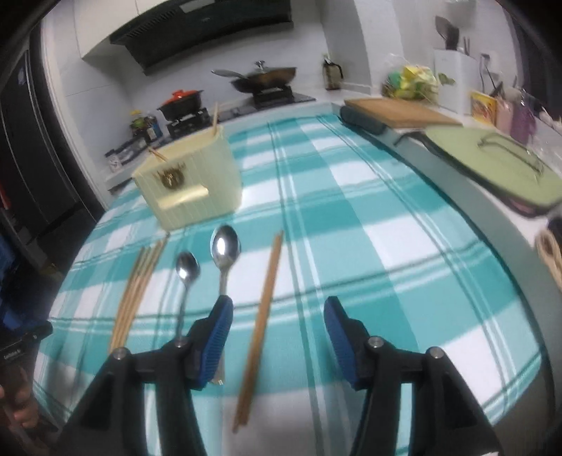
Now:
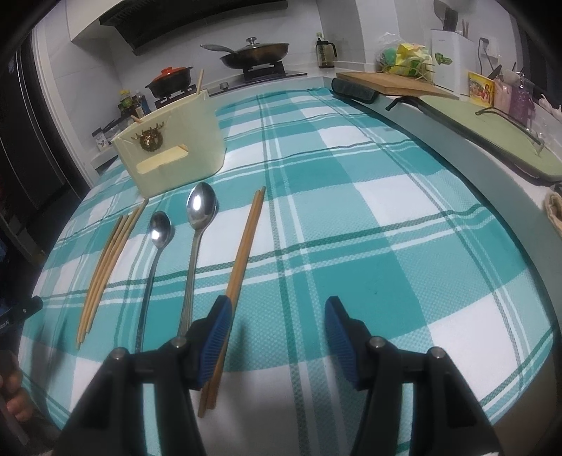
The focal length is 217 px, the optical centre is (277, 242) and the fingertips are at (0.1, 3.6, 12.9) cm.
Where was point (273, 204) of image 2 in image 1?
[291, 248]
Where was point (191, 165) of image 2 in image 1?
[212, 204]
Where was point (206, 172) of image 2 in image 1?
[225, 210]
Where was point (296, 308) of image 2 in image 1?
[314, 342]
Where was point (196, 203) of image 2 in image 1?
[220, 246]
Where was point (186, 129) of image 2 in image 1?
[206, 170]
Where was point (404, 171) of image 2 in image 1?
[409, 211]
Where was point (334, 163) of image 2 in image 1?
[346, 205]
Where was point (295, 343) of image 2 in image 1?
[313, 371]
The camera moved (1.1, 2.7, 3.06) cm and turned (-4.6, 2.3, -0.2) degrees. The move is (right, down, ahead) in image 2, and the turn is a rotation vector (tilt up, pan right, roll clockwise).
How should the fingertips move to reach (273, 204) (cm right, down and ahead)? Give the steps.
In image 1: (291, 248)
Lens distortion: small
Corrected for the turn = (291, 248) rotated by (4.6, -2.3, 0.2) degrees = (282, 231)
Parallax in y = 231 − 204 = 27 px
Pixels from centre = 231 − 242 = -11 px
Depth = (focal length × move down − pixels from centre × move ahead) / parallax = (217 × 2.7 − (-11) × 3.06) / 27 = (585.9 − (-33.66)) / 27 = 619.56 / 27 = 22.9 cm
Right of the camera = (x − centre x) × depth / focal length = (273 − 277) × 22.9 / 217 = -0.4 cm
Down from the camera = (y − centre y) × depth / focal length = (204 − 242) × 22.9 / 217 = -4.0 cm
From the fingertips = (right, down, depth) − fingertips = (-0.4, -4.0, 22.9) − (0.1, 3.6, 12.9) = (-0.5, -7.6, 10.0) cm
Between the fingers? no
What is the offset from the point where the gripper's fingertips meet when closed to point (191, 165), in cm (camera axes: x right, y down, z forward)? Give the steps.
In image 1: (212, 204)
Lens distortion: too large to triangulate
Depth by eye ≈ 29.2 cm
Right of the camera ≈ -12.8 cm
Down from the camera ≈ -11.7 cm
From the fingertips = (right, down, depth) − fingertips = (-12.8, -11.7, 29.2) − (0.1, 3.6, 12.9) = (-12.9, -15.3, 16.3) cm
Between the fingers? no
